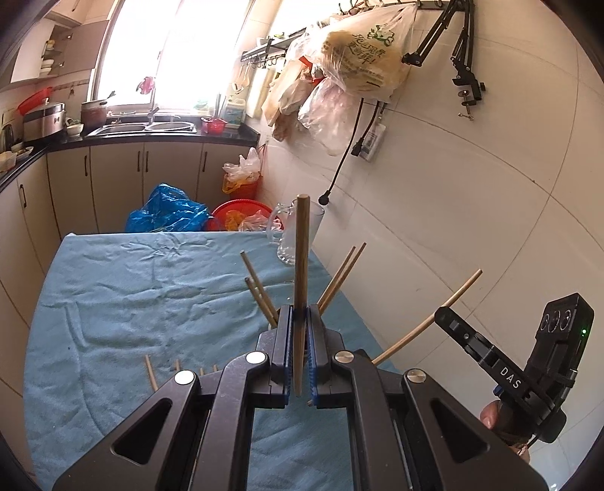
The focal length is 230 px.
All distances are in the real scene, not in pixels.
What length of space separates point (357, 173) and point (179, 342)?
0.63m

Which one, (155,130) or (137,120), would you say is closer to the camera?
(155,130)

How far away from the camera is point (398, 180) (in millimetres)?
539

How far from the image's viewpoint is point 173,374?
0.906 ft

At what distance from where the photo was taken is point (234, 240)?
587 millimetres

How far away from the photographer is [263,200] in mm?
1260

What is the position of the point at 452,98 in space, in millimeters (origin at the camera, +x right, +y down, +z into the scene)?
(350, -352, 357)

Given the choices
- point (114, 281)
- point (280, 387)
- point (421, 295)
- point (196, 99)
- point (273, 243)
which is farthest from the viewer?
point (196, 99)

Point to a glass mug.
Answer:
(290, 234)

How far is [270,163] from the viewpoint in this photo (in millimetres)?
1162

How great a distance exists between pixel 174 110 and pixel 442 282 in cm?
195.8

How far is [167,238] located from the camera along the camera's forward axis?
1.651 feet

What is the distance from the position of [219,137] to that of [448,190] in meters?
1.24

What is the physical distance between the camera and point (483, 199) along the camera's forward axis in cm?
35.3

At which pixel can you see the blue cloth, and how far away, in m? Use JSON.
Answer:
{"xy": [132, 302], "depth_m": 0.338}

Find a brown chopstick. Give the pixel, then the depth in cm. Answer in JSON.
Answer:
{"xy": [301, 264], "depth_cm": 11.5}

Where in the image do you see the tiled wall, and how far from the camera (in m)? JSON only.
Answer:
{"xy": [472, 208], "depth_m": 0.379}

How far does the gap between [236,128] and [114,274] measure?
1512 mm

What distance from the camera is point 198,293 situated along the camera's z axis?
0.42 m

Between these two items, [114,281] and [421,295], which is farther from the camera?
[421,295]

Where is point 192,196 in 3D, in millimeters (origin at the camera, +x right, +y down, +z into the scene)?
(-688, -351, 1344)
